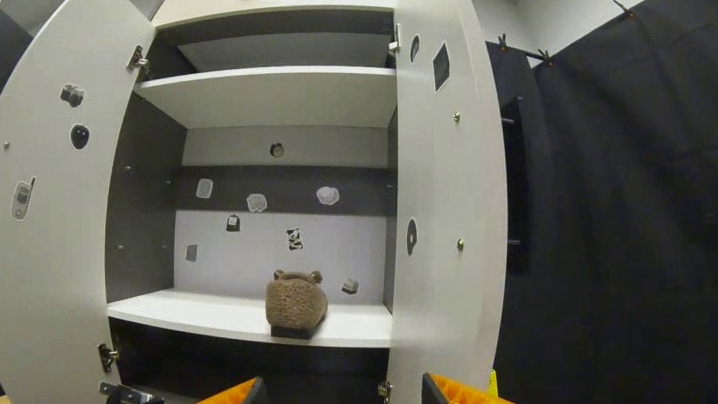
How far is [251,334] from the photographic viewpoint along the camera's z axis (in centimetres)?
39.0

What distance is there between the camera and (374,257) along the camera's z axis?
2.311 ft

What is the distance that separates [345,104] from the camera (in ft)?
1.94

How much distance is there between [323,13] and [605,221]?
909 mm

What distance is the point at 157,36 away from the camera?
1.532 feet

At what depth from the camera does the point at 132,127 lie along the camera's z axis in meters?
0.47

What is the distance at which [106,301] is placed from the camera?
0.39 m

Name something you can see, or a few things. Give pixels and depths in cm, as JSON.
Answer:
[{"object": "shelf", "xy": [236, 317], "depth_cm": 46.0}]

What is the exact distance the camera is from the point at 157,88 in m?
0.46

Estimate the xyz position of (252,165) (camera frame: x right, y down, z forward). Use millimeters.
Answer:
(-248, -100, 718)

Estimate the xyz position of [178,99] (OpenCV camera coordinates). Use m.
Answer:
(-0.344, -0.235, 0.523)

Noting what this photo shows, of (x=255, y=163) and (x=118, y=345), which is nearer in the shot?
(x=118, y=345)

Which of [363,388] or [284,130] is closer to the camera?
[363,388]

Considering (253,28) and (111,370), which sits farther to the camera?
(253,28)

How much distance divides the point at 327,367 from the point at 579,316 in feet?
2.39

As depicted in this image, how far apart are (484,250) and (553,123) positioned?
1076 mm

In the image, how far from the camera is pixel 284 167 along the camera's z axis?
2.372ft

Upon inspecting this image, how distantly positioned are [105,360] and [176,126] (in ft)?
1.92
